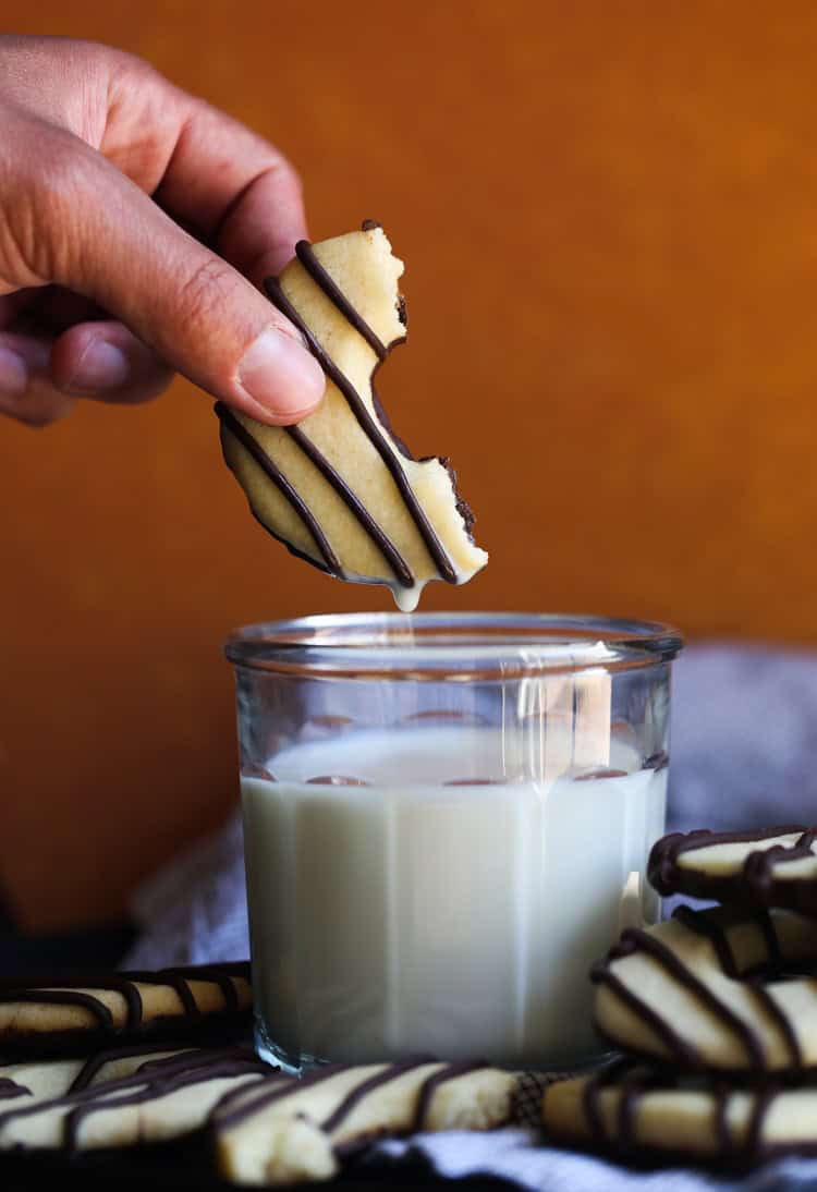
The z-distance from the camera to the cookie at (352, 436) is 38.8 centimeters.
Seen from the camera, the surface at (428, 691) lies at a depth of 35.5 centimeters.
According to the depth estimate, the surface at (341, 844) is 35.9 centimeters from the camera.
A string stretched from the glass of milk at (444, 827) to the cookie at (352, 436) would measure 8.2 centimeters.
